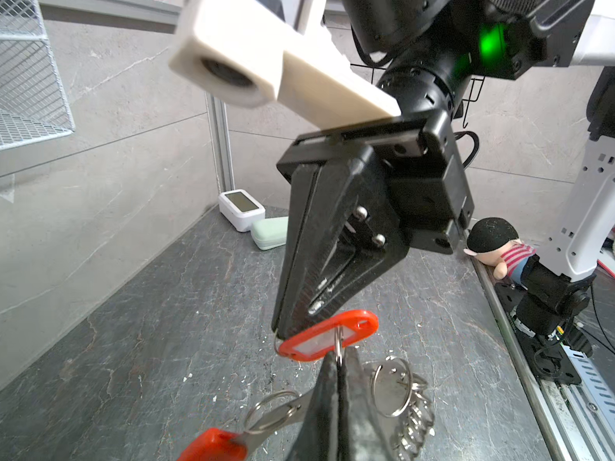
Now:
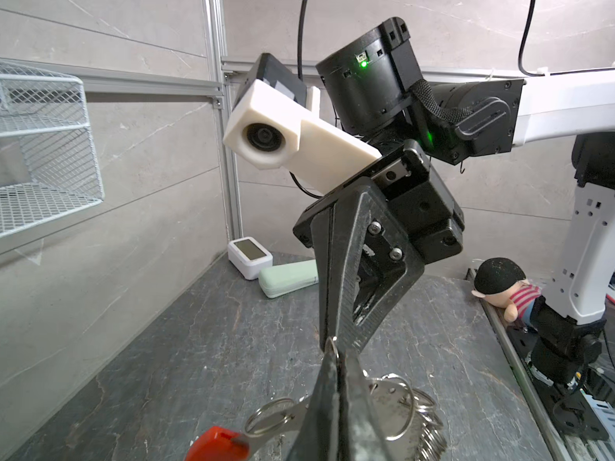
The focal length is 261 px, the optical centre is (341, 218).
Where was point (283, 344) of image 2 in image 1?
[275, 294]
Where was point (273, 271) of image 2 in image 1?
[265, 224]
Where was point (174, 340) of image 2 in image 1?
[165, 286]
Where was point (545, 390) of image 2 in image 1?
[526, 340]
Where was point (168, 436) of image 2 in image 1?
[161, 372]
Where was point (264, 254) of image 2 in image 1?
[256, 207]
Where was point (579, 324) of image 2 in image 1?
[573, 281]
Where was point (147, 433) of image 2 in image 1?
[140, 370]
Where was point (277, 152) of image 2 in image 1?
moved
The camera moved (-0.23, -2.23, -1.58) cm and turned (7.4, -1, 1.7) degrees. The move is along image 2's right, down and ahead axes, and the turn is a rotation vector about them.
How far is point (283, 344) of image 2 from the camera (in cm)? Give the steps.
Match in image 1: (275, 294)
Lens distortion: small, but non-square pixels can throw off triangulation
Estimated depth ≈ 49.7 cm
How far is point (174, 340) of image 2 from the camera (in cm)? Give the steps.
Match in image 1: (165, 286)
Lens distortion: small, but non-square pixels can throw off triangulation
Estimated depth ≈ 48.8 cm
